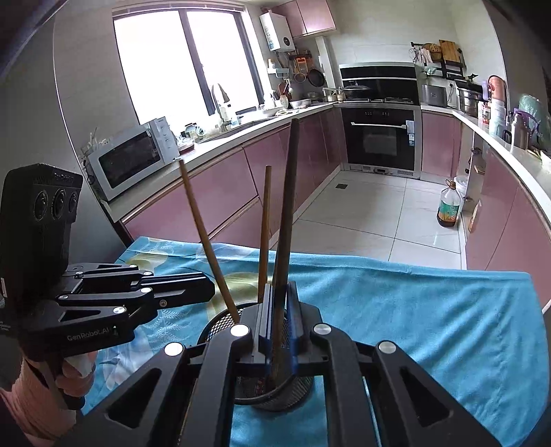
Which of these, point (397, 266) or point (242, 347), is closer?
point (242, 347)

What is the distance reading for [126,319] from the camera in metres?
0.082

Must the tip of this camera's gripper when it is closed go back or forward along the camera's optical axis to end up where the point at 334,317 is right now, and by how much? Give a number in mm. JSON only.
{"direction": "forward", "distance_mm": 113}

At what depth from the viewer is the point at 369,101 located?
5.299 feet

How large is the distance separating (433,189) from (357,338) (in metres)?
2.085

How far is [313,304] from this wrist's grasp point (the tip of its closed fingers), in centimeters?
15.3

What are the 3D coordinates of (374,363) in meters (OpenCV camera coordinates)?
(0.035, 0.045, 0.060)

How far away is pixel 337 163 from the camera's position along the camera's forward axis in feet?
7.164

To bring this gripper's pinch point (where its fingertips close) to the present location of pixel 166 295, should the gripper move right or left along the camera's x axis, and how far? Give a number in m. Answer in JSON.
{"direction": "left", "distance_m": 0.071}

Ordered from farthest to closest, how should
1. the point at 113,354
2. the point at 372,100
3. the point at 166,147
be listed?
the point at 372,100 > the point at 166,147 > the point at 113,354

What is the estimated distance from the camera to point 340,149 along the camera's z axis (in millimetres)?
2131

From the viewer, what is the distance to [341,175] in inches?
86.39

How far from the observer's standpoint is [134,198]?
668 mm

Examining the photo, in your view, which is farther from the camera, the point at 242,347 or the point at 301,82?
the point at 301,82

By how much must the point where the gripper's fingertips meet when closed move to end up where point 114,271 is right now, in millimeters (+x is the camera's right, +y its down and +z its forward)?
(-138, -8, 9)

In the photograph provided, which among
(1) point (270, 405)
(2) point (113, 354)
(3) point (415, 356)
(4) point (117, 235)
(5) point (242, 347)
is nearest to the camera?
(5) point (242, 347)

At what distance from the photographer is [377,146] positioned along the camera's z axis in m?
1.872

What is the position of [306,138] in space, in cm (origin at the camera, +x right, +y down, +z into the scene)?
(24.5, -81.1, 156.6)

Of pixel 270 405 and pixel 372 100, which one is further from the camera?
pixel 372 100

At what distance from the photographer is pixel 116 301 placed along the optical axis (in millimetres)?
89

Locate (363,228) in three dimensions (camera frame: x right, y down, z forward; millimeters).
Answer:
(634, -73, 1456)

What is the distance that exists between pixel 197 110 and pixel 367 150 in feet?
5.629

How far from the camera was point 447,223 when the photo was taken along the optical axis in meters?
1.193

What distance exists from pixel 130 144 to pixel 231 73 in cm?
152.7

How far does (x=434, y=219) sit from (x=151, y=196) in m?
1.842

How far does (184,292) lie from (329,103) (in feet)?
7.542

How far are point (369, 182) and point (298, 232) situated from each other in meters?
1.009
